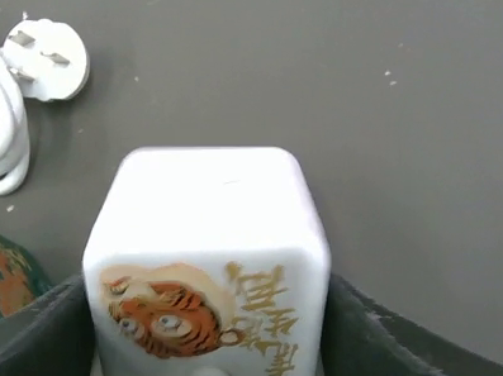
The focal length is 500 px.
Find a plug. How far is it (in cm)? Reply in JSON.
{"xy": [44, 52], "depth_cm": 20.7}
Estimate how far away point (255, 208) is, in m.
0.121
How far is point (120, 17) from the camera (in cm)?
24.4
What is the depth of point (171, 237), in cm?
11.1
